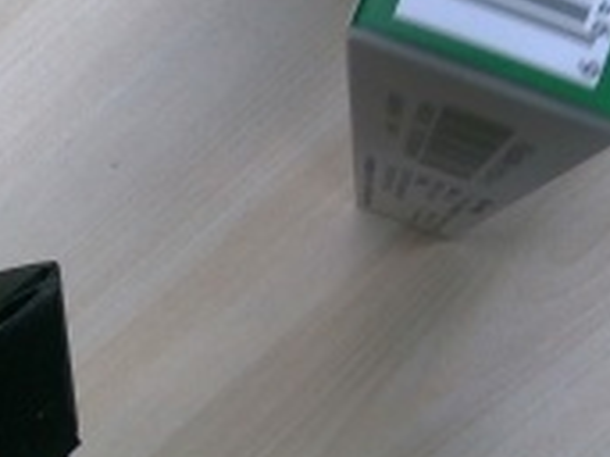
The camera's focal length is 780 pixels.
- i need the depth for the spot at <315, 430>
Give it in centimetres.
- 20.5 centimetres
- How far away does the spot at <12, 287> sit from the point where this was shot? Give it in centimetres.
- 8.6 centimetres
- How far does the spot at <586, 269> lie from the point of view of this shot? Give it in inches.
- 8.0 inches
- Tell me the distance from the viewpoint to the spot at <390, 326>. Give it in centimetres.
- 20.6 centimetres
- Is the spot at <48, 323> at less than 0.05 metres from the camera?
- nope
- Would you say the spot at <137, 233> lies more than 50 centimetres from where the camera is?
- nope
